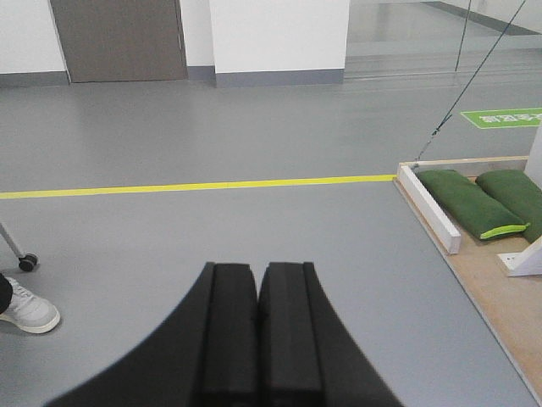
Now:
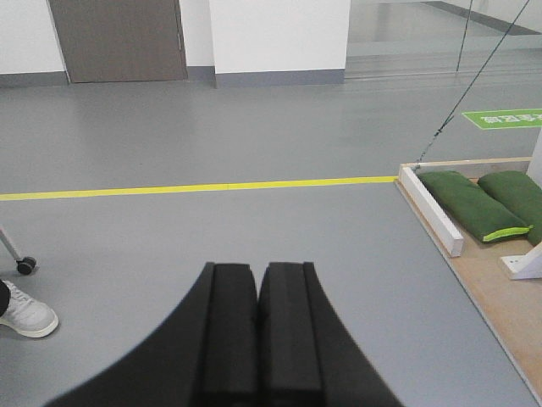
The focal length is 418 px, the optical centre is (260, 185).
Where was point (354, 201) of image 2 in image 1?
[353, 199]
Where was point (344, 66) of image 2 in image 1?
[343, 66]
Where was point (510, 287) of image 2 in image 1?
[507, 283]
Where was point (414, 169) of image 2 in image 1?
[412, 167]
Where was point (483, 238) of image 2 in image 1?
[481, 236]
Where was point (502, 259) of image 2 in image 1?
[499, 256]
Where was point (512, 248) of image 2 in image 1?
[509, 246]
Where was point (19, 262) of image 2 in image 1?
[21, 259]
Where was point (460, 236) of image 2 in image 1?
[457, 234]
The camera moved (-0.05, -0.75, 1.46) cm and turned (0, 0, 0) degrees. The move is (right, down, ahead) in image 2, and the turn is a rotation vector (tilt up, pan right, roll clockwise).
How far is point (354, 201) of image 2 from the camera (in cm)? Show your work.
Same point in image 1: (353, 199)
Lens distortion: small
Corrected for the turn = (353, 199) rotated by (0, 0, 0) degrees = (353, 199)
Parallax in y = 199 - 201 = -2 px, too small to triangulate
Estimated depth ~ 174.6 cm
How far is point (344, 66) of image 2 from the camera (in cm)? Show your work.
Same point in image 1: (343, 66)
Lens distortion: small
Corrected for the turn = (343, 66) rotated by (0, 0, 0) degrees = (343, 66)
Parallax in x = 343 - 344 = -1 px, too small to triangulate
Estimated depth ~ 304.4 cm
